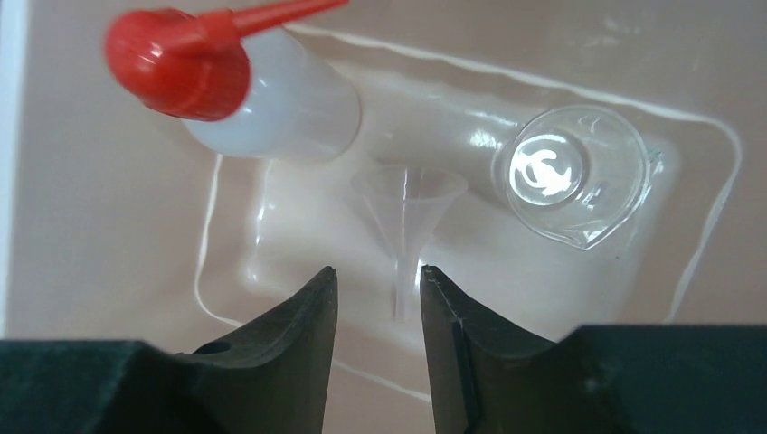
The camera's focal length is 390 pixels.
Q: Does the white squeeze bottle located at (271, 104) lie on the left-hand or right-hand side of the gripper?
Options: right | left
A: left
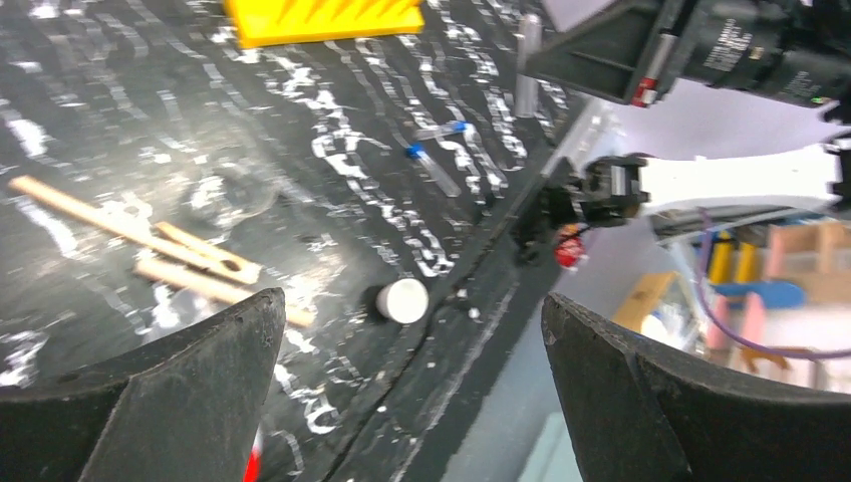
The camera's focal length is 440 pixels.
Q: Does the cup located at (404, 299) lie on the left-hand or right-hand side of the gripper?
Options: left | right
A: left
